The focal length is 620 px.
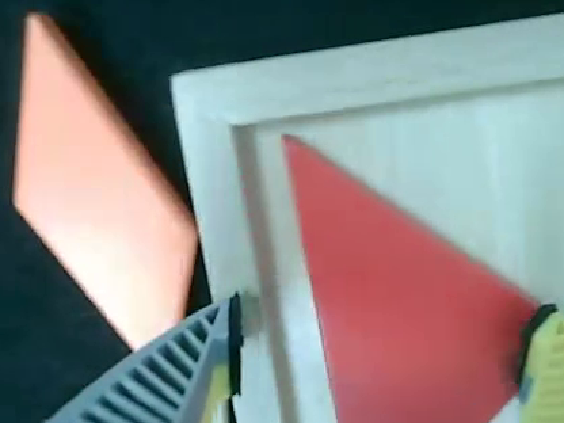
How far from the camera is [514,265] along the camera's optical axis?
0.125m

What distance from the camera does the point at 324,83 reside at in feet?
0.368

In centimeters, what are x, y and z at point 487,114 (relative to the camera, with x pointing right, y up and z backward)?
(3.8, 1.8, -11.5)

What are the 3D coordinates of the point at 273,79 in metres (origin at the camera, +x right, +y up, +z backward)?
(-0.002, 0.024, -0.112)

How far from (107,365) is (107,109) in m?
0.054

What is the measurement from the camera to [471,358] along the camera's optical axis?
12.9 centimetres

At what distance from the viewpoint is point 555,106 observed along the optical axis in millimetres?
115

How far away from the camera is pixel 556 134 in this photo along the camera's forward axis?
117 mm

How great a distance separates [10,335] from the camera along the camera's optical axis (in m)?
0.127

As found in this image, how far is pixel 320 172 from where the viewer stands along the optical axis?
117mm

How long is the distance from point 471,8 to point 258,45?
38 mm

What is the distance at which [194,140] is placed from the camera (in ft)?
0.378

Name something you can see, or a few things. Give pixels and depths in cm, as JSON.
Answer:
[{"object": "orange parallelogram", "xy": [90, 224], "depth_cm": 12.0}, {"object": "square wooden tray", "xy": [415, 57], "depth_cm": 11.1}, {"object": "red triangle", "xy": [389, 273], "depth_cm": 12.3}]
